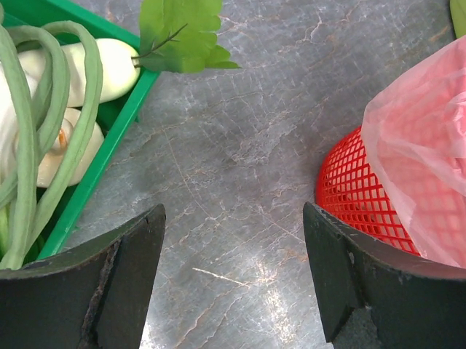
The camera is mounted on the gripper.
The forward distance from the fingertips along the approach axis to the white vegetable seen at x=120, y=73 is 15.1 centimetres.
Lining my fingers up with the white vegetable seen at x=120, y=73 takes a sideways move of 10.1 centimetres to the left.
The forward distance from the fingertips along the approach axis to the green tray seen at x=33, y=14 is 21.7 centimetres.
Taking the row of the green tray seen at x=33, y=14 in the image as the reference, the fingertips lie below it.
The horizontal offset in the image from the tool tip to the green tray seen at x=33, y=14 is 19.5 centimetres to the left.
